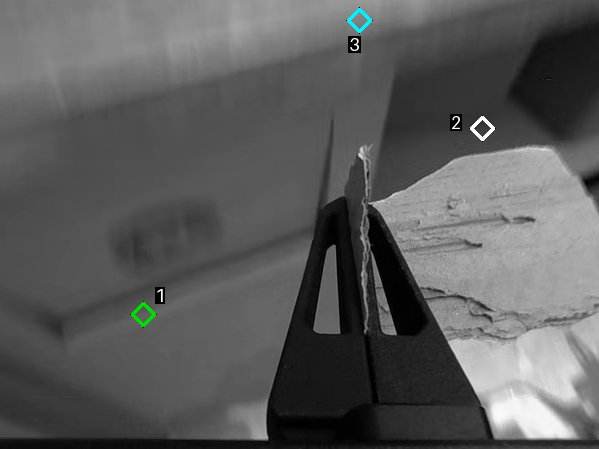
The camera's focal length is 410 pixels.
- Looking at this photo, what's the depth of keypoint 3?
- 21.8 centimeters
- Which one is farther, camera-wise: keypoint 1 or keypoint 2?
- keypoint 2
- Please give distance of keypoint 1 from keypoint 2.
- 67.0 centimeters
